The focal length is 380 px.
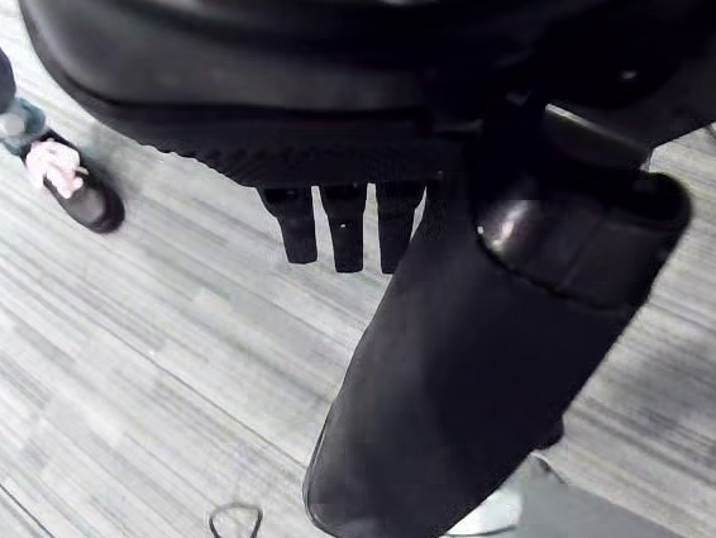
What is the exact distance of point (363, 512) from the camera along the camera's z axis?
0.102 m

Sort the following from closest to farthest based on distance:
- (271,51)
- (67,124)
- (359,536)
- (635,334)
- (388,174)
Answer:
(271,51), (388,174), (359,536), (635,334), (67,124)

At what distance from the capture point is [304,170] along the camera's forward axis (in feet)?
0.255

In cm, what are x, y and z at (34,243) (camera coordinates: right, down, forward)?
(-66.2, -5.2, 82.6)

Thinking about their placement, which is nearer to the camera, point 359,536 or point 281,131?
point 281,131

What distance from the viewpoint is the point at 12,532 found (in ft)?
2.253

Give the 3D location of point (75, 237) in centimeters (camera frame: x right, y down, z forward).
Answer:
(-56.7, -6.3, 80.7)

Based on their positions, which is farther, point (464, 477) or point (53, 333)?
point (53, 333)

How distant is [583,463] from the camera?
0.514 m

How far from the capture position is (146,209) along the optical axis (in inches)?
30.84

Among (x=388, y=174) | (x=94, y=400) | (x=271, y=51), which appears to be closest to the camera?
(x=271, y=51)

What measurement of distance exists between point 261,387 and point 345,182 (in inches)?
24.58

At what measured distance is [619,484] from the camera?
0.499 m

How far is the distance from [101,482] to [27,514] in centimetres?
16.2

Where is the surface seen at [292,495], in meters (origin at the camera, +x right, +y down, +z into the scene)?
(-0.100, 0.351, 0.593)

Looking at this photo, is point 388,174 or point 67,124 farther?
point 67,124

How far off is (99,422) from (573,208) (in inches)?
33.69

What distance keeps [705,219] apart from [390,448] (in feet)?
2.331

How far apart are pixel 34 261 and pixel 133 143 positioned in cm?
31.0

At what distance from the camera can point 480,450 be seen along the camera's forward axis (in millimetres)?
77

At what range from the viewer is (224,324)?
68.7 cm

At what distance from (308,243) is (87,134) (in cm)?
94.6

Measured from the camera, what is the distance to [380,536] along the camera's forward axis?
10.7 cm
